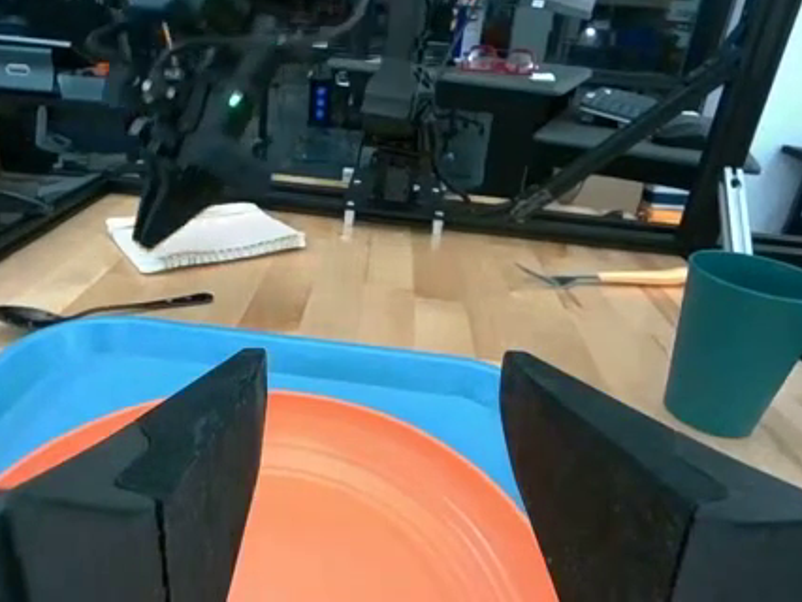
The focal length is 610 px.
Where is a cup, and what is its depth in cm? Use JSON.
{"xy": [757, 309], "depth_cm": 37.1}
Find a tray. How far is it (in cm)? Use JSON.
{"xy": [87, 367], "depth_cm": 41.7}
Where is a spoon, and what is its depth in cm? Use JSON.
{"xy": [29, 318], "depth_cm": 45.2}
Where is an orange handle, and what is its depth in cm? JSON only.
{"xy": [644, 279], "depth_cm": 67.1}
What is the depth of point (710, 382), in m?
0.407
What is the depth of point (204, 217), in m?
0.698
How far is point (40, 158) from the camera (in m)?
3.271
